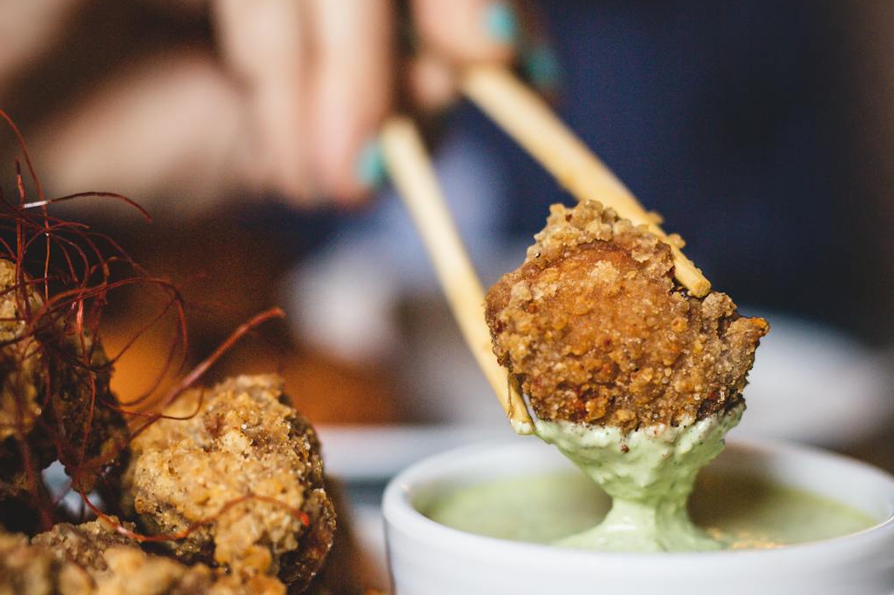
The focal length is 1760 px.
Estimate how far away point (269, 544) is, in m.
0.27
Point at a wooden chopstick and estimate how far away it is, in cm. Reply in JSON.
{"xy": [448, 257], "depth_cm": 33.1}
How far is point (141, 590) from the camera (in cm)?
25.6
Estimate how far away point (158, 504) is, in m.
0.28
